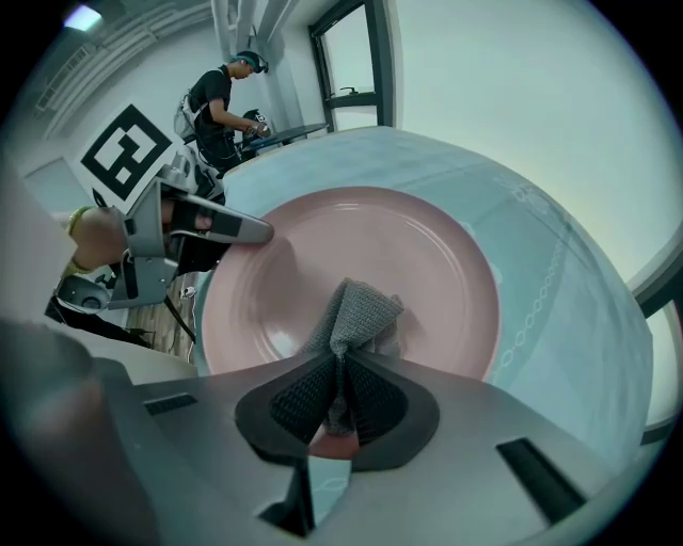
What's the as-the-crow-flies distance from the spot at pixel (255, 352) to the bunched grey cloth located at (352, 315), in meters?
Approx. 0.089 meters.

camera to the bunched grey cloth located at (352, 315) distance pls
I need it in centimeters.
Approx. 11.0 centimeters.

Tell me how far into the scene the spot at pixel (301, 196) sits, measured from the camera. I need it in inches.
Approx. 7.7 inches.

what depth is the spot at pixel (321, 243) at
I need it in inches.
Approx. 7.3 inches.

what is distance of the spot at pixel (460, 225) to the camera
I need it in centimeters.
Approx. 13.6 centimeters.

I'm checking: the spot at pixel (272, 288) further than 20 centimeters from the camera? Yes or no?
No.

